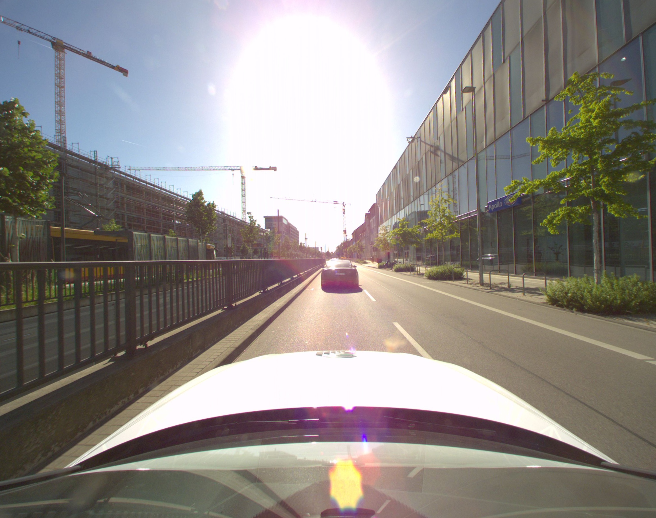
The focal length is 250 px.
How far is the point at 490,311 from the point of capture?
22.6 feet

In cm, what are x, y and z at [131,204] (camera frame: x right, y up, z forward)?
(-4303, 1117, 5252)

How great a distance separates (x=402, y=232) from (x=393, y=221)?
2111 centimetres

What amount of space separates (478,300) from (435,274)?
800 cm

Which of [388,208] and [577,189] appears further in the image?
[388,208]

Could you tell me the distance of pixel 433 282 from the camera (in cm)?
1494

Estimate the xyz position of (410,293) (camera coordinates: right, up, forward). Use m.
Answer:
(3.29, -1.51, 10.37)

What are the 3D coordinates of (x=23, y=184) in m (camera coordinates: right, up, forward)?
(-9.04, 2.12, 7.18)

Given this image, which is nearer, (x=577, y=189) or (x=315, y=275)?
(x=577, y=189)

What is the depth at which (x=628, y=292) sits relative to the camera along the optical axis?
6456 mm

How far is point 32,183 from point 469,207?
78.4ft

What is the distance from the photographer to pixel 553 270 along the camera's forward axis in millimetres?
16251

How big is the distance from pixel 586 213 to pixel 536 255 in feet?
23.7

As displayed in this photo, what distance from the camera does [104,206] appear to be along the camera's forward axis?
45.2 m

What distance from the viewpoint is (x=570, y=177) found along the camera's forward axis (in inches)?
317

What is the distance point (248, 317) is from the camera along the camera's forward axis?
561 cm

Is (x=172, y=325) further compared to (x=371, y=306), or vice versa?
(x=371, y=306)

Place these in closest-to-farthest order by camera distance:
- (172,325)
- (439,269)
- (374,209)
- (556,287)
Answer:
1. (172,325)
2. (556,287)
3. (439,269)
4. (374,209)

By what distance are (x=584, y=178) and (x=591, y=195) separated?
0.84 metres

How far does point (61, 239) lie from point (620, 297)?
1816 cm

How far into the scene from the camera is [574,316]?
20.5 ft

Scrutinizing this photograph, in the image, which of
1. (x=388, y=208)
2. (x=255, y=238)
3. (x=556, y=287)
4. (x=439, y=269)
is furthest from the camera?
(x=388, y=208)

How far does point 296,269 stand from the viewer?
540 inches
